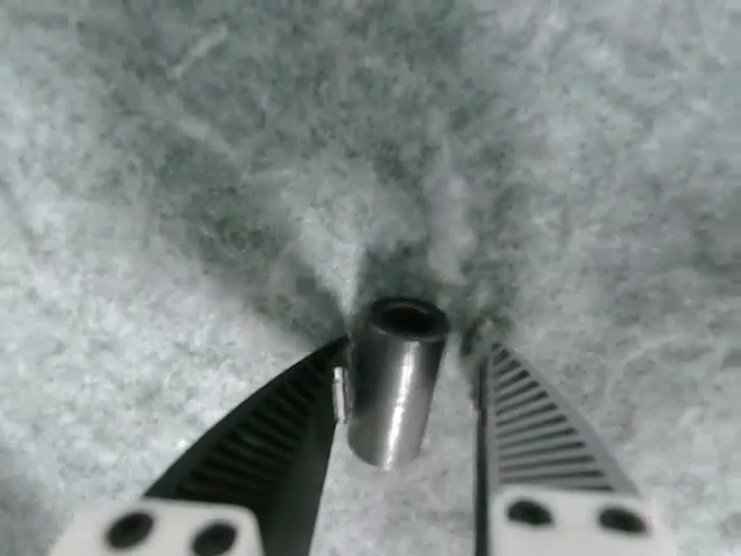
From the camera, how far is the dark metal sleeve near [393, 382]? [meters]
It's roughly 0.109 m from the lens.

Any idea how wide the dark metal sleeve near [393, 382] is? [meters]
It measures about 0.020 m.

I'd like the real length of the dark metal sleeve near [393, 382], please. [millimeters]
around 39 mm

